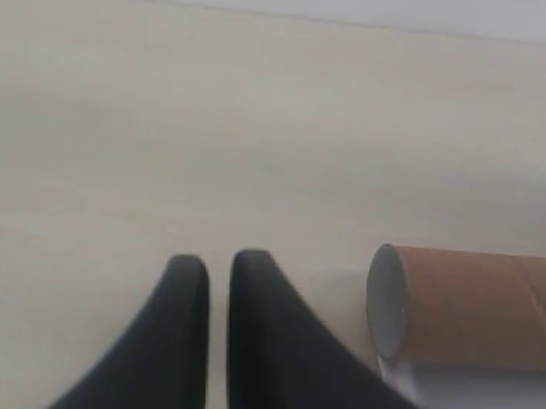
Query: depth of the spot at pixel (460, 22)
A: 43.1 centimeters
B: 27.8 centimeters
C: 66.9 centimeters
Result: C
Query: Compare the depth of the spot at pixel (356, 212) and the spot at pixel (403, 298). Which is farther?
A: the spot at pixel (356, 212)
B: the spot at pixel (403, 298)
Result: A
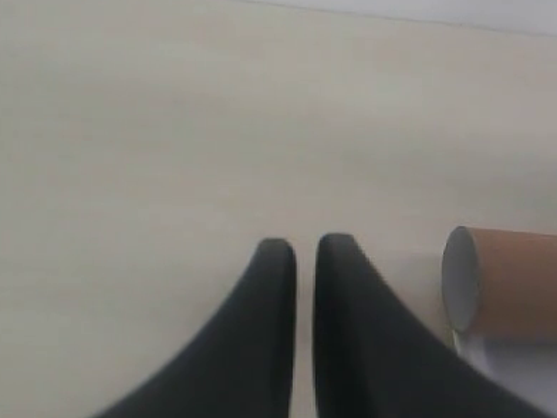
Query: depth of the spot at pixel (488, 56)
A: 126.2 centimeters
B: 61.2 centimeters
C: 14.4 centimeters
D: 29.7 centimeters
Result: B
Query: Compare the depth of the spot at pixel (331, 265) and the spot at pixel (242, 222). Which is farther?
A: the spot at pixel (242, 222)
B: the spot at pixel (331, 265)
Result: A
